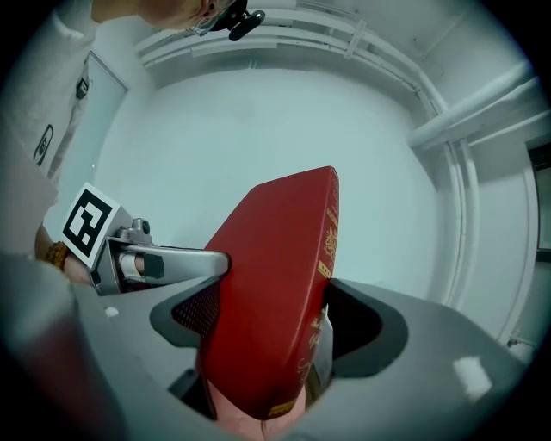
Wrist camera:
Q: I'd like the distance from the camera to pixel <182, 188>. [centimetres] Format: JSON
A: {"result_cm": 75.3}
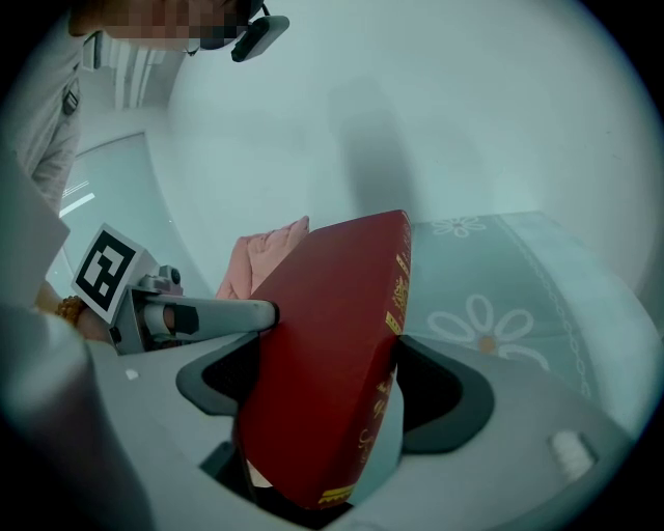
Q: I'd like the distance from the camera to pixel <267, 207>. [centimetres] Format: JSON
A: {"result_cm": 76.6}
